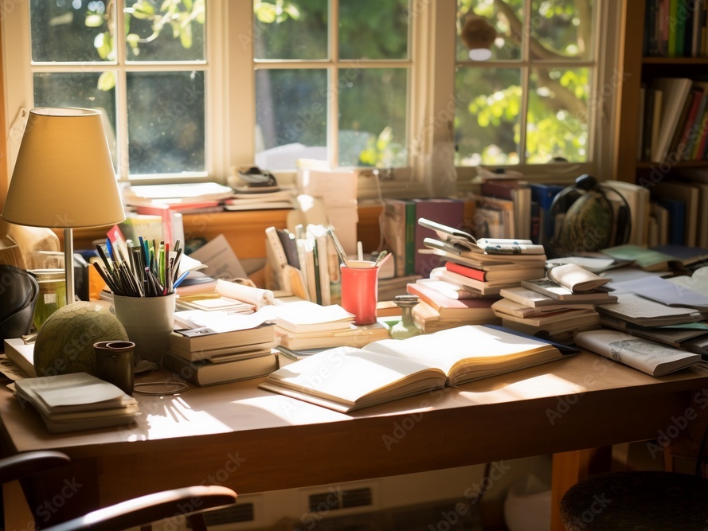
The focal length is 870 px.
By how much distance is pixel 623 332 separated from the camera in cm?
210

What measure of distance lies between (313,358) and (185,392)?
301mm

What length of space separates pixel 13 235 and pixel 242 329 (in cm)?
90

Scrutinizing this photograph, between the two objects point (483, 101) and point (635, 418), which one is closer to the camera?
point (635, 418)

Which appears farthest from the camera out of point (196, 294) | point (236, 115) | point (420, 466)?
point (236, 115)

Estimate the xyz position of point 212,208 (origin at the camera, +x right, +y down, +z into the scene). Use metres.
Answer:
(-0.44, -0.17, 2.67)

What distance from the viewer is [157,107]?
2.75 metres

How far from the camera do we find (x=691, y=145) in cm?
330

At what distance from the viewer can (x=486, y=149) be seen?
10.5 ft

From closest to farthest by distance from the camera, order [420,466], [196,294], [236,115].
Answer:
[420,466] → [196,294] → [236,115]

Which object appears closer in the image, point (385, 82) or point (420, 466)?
point (420, 466)

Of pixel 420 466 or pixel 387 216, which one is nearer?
pixel 420 466

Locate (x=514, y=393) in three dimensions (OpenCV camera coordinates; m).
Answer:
(0.33, 0.26, 1.76)

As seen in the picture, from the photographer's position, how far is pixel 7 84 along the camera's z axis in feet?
8.30

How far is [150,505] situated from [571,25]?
257 cm

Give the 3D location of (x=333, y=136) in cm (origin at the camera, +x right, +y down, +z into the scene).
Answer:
(-7, -44, 295)

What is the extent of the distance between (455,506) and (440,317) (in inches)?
49.5

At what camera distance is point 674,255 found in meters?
2.78

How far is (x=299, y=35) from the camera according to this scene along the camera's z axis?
9.40ft

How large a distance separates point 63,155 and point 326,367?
75 cm

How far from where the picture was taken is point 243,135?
282 centimetres

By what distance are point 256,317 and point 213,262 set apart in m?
0.67

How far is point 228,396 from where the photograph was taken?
67.7 inches
